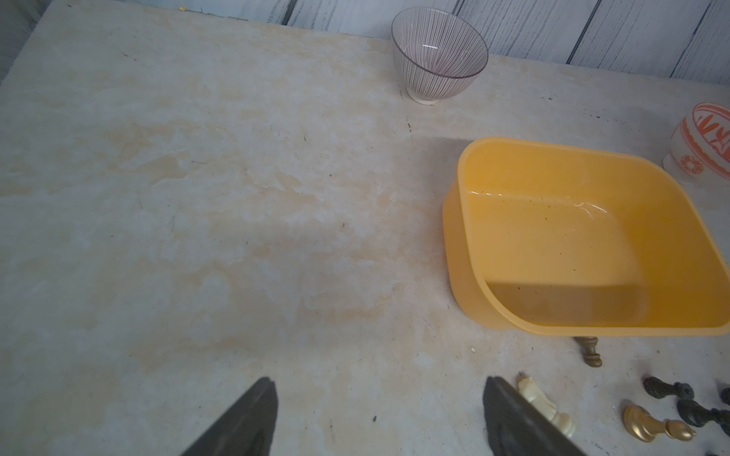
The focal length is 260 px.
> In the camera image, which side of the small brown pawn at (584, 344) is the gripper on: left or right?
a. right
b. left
b
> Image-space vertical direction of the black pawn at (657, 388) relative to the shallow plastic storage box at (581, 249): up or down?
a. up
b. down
b
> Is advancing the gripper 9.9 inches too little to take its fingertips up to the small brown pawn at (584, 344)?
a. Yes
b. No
b
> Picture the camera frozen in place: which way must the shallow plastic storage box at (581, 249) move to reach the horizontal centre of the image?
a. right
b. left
b
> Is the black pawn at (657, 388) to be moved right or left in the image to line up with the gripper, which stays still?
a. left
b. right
a
